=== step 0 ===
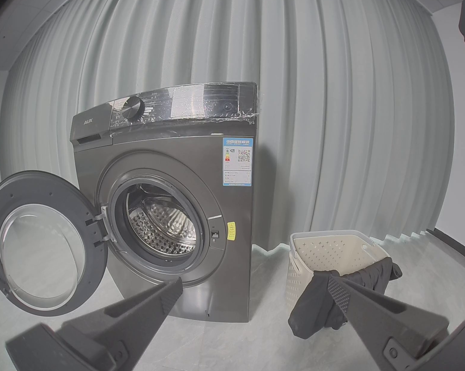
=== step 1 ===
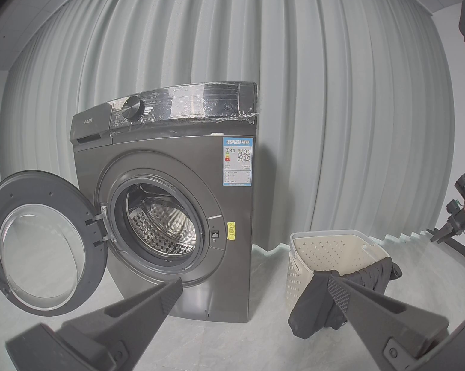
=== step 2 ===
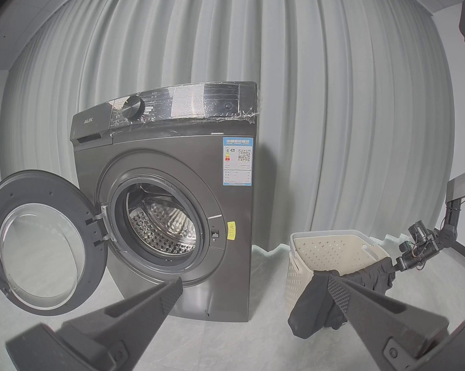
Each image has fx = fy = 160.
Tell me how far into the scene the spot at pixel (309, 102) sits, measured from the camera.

The spot at pixel (309, 102) sits about 807 mm away.

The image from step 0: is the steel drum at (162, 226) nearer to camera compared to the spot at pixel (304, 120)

yep

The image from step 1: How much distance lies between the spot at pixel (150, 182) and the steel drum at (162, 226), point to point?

They're about 383 mm apart.

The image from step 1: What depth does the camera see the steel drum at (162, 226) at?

I'd say 702 mm.

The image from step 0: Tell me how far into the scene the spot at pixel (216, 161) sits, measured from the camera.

I'd estimate 363 mm.

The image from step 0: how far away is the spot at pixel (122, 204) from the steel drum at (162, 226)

The distance is about 254 mm.

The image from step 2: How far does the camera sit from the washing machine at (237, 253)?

Maybe 419 mm.

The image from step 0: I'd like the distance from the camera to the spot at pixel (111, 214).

Around 445 mm.

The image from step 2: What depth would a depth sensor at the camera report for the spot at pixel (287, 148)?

Roughly 887 mm.

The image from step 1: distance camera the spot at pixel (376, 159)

I'd say 805 mm.

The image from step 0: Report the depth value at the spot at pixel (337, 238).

Around 611 mm.

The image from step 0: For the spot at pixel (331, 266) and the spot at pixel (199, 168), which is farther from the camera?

The spot at pixel (331, 266) is deeper.

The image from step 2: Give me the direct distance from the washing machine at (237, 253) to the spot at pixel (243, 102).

About 390 mm apart.

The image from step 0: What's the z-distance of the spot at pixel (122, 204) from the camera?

Maybe 486 mm.

